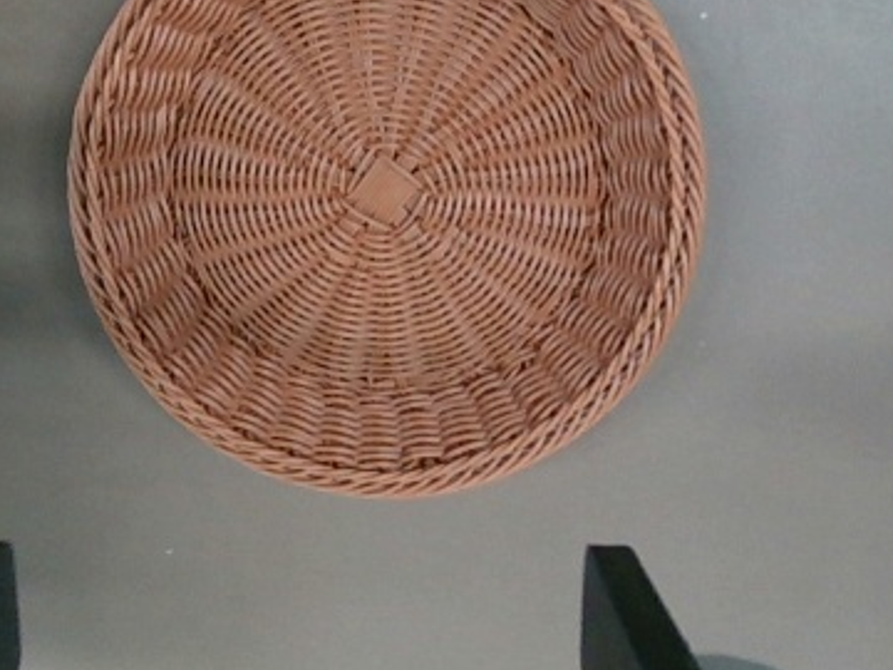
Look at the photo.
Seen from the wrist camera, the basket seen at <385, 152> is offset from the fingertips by 2 cm to the right.
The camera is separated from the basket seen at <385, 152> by 48 cm.
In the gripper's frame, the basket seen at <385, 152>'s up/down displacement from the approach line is 5 cm up.
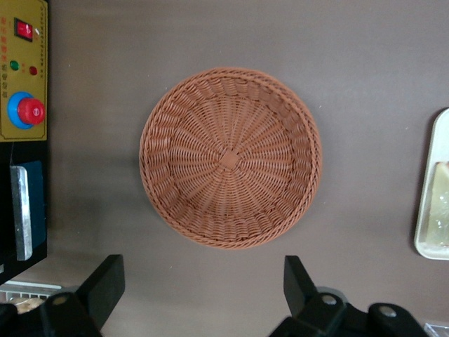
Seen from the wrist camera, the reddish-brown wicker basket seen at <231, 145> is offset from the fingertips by 2 cm to the right.
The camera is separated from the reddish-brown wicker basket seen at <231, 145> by 47 cm.
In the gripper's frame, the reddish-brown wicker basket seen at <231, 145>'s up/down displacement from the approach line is 5 cm up.
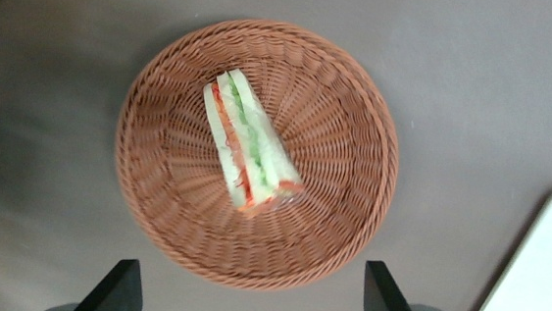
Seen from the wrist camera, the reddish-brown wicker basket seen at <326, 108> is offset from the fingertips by 6 cm to the right.
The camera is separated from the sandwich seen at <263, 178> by 33 cm.
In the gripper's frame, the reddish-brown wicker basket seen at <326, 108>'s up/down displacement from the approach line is 5 cm up.
